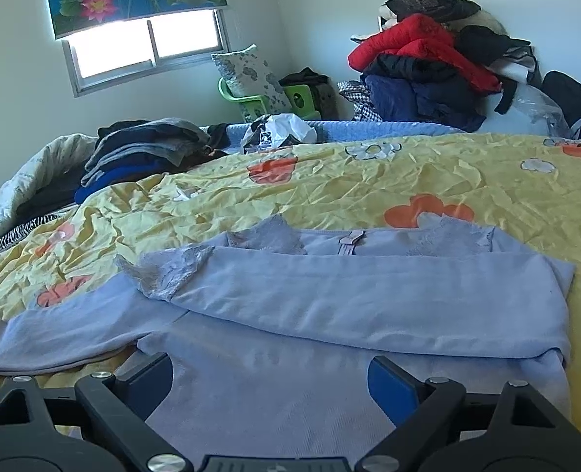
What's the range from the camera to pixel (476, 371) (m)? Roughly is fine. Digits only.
0.18
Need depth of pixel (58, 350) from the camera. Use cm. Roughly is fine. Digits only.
26
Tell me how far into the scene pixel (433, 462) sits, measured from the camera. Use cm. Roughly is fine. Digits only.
5
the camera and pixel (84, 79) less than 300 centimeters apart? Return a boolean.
true
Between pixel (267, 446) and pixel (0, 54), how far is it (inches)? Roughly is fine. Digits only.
89
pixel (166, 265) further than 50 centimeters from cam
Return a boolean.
false
